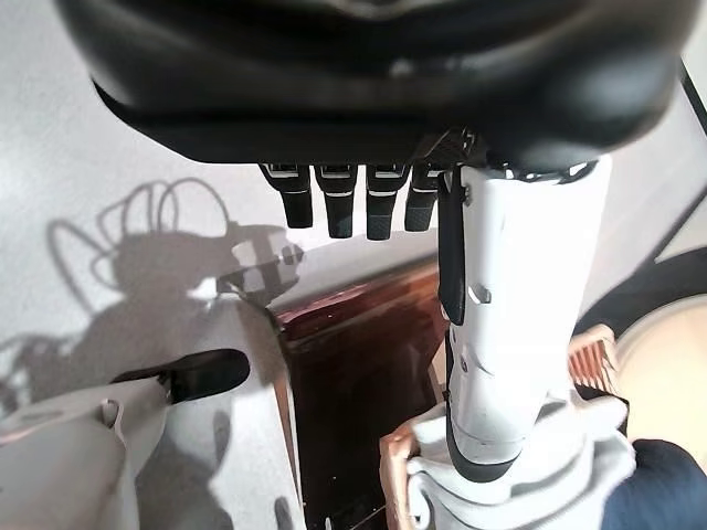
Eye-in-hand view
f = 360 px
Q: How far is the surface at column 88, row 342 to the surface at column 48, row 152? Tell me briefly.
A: About 27.2 centimetres, straight-line.
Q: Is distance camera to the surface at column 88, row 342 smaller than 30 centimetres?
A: No.
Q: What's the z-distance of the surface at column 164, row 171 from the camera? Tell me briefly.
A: Maybe 55.8 centimetres.
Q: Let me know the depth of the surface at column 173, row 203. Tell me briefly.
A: Its depth is about 55.5 centimetres.
